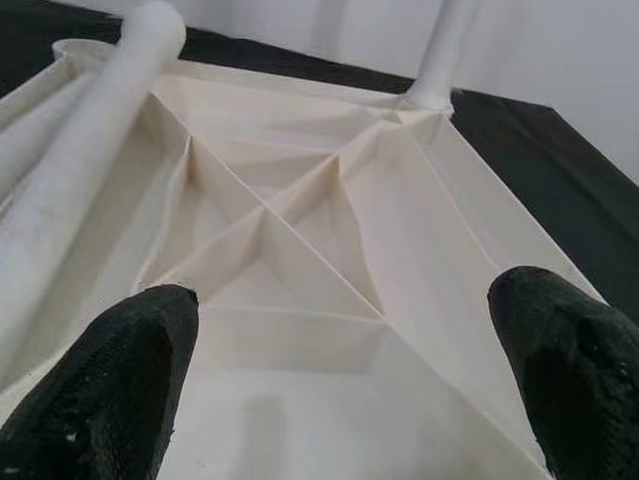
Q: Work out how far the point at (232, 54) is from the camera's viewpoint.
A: Approximately 61 centimetres
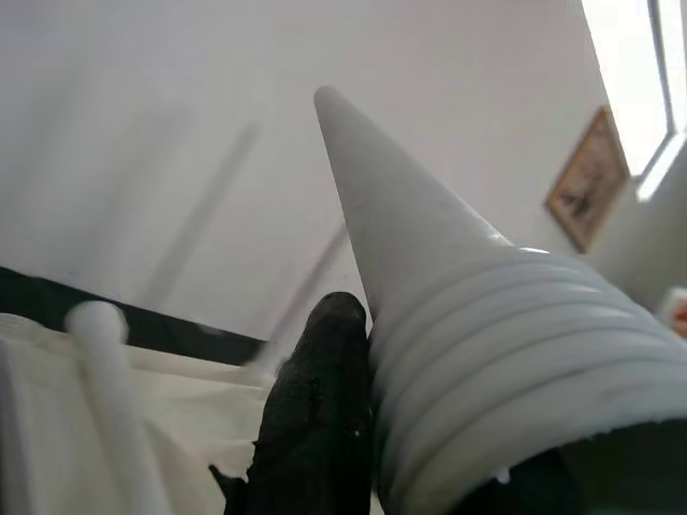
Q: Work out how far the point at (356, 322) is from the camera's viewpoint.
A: Approximately 8 centimetres
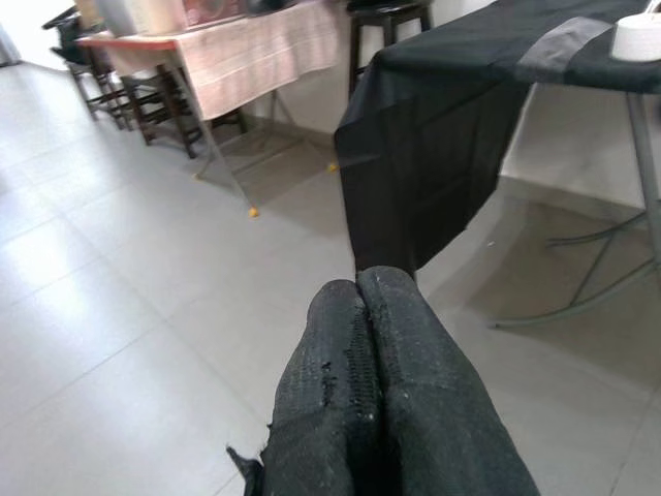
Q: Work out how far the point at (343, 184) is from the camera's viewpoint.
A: Approximately 78 centimetres
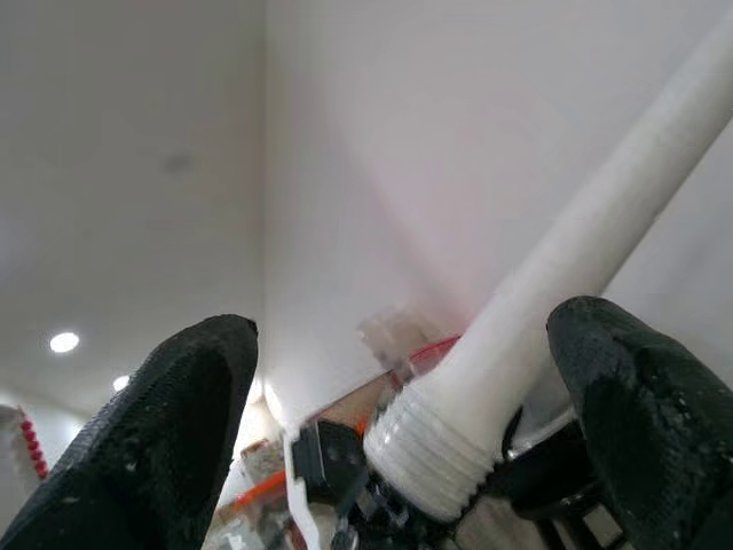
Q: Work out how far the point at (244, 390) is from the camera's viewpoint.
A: Approximately 9 centimetres
